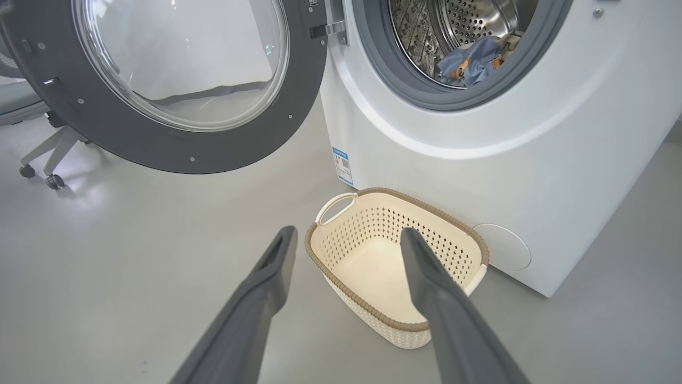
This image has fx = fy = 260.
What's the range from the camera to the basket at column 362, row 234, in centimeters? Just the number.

58.2

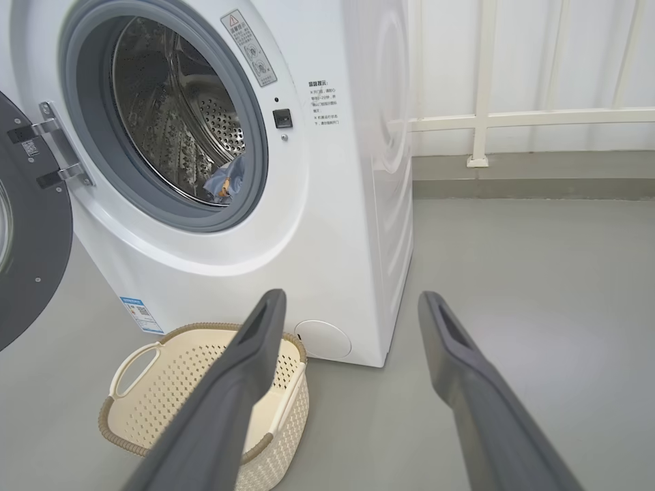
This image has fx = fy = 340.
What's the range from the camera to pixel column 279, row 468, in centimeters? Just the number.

44.9

